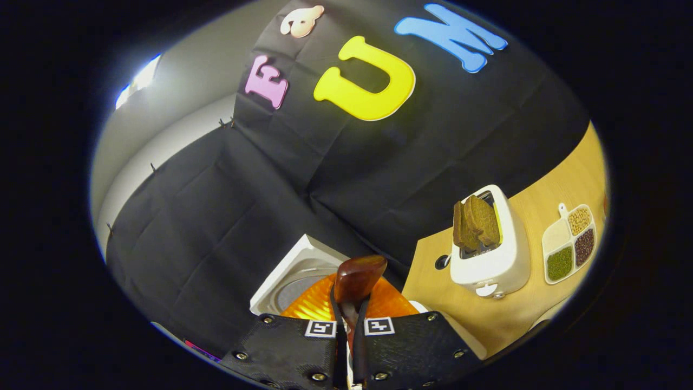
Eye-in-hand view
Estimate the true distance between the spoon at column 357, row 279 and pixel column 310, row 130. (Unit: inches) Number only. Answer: 25.4
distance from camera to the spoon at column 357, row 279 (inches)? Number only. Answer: 3.4
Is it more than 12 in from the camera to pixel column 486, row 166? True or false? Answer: True
